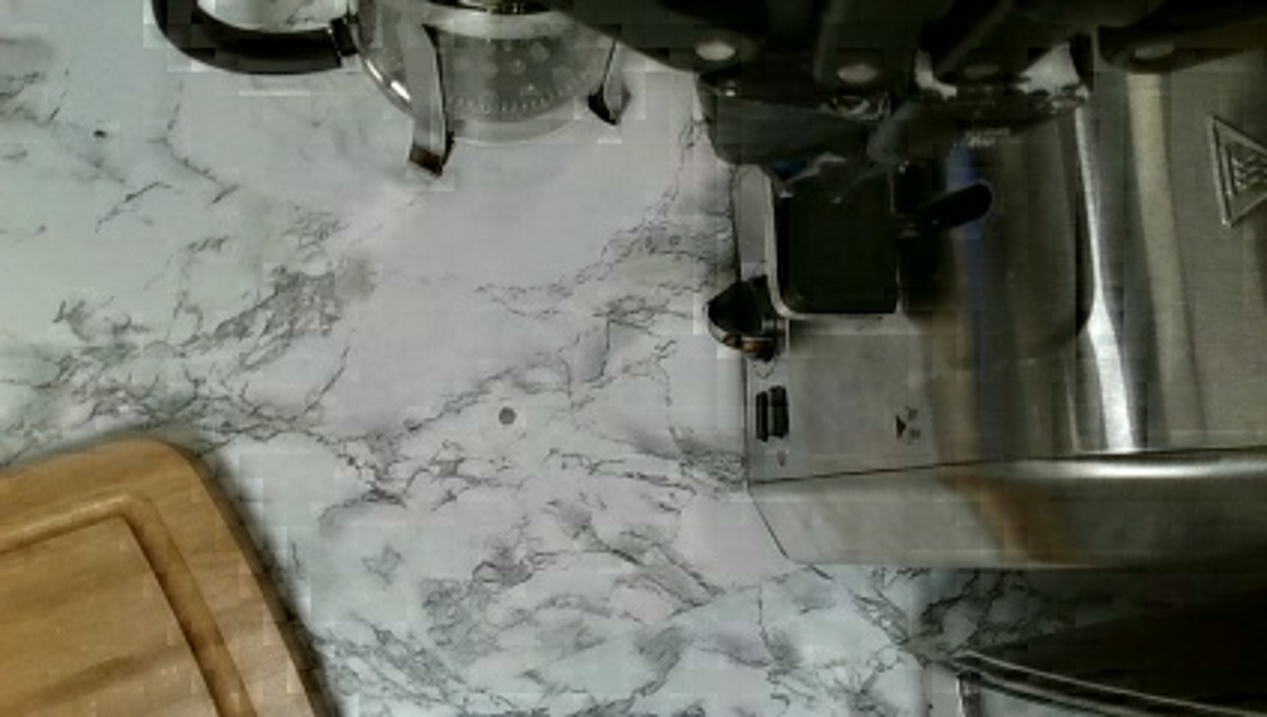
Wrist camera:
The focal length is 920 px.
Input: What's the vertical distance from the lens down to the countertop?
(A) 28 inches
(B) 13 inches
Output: B
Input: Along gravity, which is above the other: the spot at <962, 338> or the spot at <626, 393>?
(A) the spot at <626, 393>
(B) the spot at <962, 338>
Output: B
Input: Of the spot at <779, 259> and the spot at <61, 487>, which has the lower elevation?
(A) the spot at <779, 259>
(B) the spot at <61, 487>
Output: B
